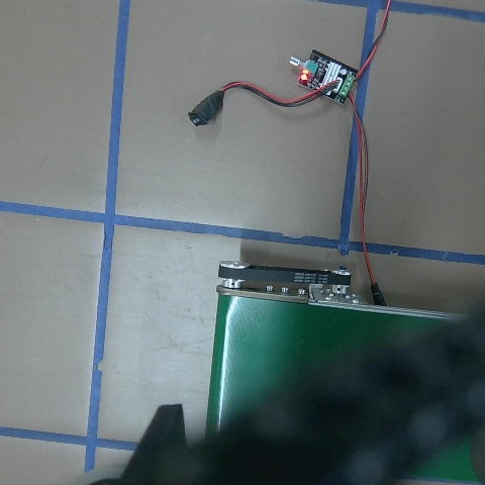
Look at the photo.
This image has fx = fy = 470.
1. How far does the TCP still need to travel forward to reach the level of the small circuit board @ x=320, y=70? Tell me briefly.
Still 31.8 cm.
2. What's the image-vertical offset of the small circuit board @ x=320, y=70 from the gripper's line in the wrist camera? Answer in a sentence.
Go 19.2 cm up.
